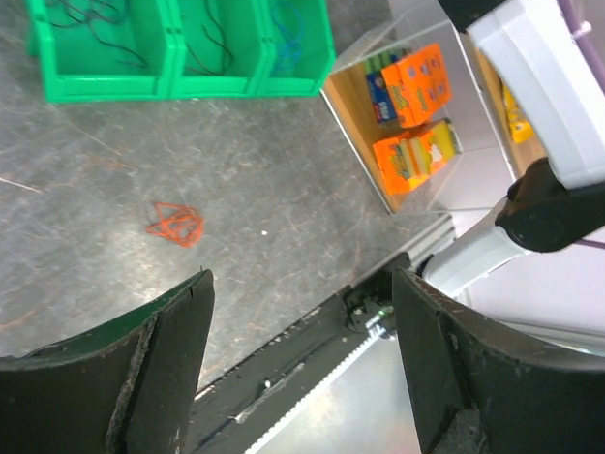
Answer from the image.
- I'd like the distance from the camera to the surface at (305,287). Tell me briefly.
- In camera coordinates, the surface at (305,287) has a depth of 60.6 cm.
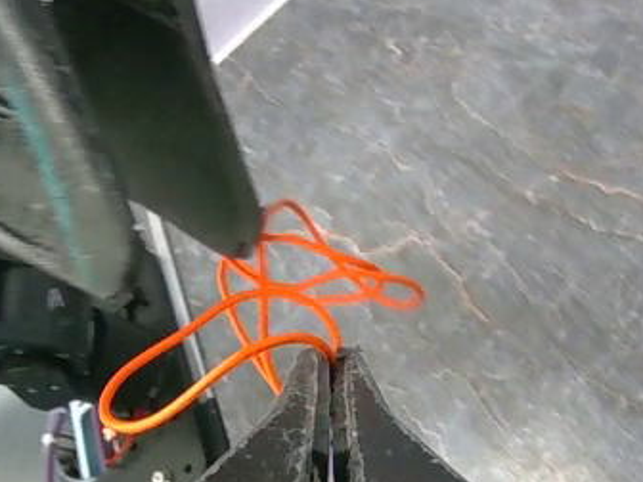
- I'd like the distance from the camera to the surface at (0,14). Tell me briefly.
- In camera coordinates, the surface at (0,14) has a depth of 12.7 cm.
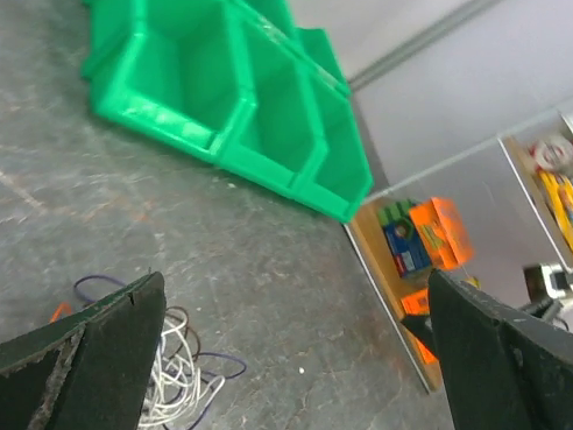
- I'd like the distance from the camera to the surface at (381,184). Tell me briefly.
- In camera coordinates, the surface at (381,184) has a depth of 89.3 cm.
